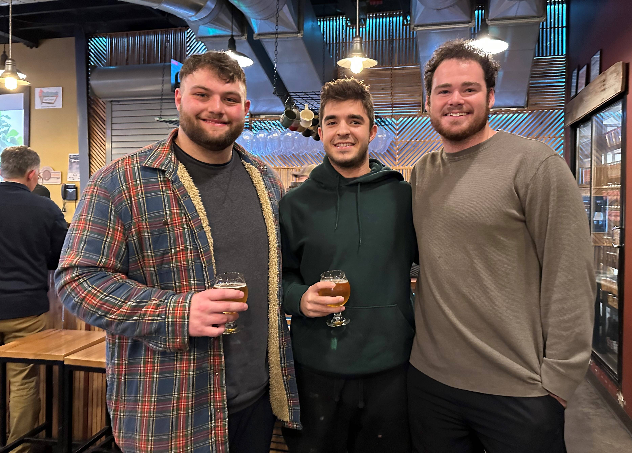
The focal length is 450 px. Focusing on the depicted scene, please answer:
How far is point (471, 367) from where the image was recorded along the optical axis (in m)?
1.70

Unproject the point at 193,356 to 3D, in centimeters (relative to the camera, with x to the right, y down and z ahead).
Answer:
(-44, 47, 162)

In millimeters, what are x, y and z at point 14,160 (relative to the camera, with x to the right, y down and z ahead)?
(-2238, -489, 3346)

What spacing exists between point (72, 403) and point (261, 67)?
5075 mm

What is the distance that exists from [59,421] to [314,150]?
526 centimetres

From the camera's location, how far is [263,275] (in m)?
1.87

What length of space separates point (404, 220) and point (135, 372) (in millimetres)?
1239

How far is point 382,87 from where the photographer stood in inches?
285

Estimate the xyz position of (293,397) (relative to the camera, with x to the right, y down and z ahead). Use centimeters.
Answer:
(-9, 71, 188)

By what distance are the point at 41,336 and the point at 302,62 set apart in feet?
15.6

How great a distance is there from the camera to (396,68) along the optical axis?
282 inches

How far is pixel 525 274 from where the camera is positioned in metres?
1.69

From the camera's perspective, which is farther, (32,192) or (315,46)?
(315,46)

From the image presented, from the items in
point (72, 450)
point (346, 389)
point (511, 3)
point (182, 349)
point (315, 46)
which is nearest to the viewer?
point (182, 349)

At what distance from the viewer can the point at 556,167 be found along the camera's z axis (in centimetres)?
163

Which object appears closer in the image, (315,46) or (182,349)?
(182,349)

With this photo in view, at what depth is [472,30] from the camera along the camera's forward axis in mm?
6328

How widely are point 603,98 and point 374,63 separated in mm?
2276

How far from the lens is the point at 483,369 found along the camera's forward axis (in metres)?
1.68

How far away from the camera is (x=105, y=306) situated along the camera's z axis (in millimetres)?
1473

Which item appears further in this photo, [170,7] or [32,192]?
[170,7]

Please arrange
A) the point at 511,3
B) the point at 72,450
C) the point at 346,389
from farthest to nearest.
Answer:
the point at 511,3, the point at 72,450, the point at 346,389

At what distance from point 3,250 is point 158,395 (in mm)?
2338
